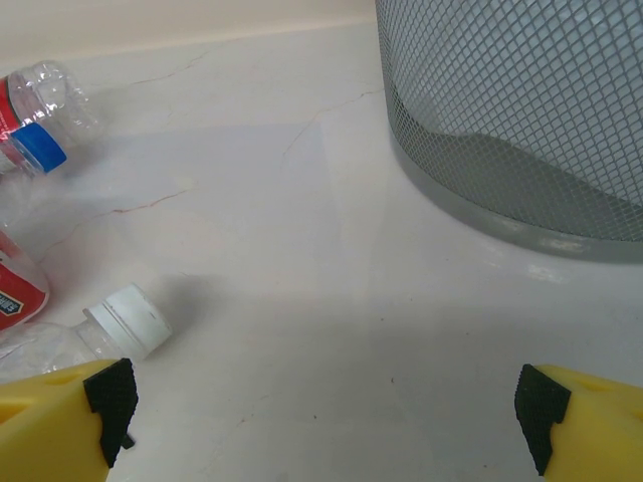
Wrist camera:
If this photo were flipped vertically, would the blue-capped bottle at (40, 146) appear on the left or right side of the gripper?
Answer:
left
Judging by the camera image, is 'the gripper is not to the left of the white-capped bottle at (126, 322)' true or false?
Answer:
true
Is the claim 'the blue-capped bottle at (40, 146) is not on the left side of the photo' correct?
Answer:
no
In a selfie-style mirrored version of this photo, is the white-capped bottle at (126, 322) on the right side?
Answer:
yes
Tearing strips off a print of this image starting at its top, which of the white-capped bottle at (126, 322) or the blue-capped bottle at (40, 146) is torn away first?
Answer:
the blue-capped bottle
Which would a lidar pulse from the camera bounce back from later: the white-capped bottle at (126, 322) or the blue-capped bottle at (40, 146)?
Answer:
the blue-capped bottle
